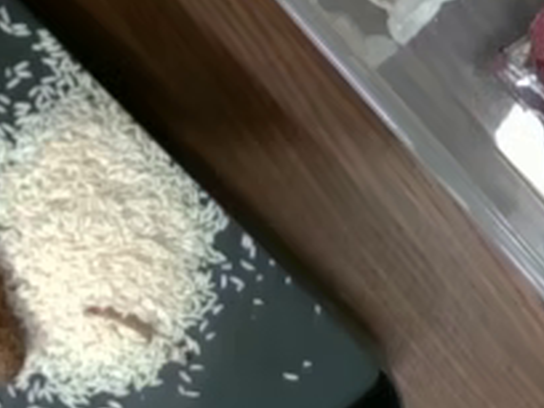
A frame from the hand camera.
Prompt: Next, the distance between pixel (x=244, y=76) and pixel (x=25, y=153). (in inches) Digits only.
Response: 3.7

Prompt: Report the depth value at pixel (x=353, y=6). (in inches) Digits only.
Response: 12.0

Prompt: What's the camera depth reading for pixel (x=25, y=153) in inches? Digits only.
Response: 13.7

